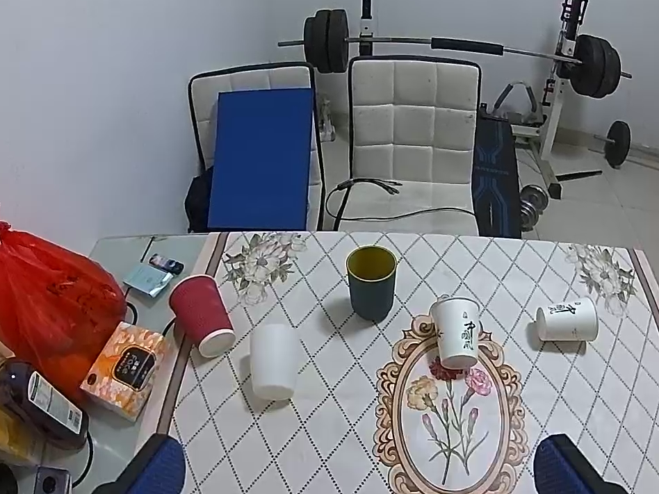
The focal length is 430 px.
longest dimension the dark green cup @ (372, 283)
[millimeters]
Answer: 114
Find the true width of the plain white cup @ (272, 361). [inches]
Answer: 2.8
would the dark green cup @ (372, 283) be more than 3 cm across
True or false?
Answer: True.
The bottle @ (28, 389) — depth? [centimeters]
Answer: 42.5
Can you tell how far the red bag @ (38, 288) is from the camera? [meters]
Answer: 0.508
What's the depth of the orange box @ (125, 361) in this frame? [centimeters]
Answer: 57.1
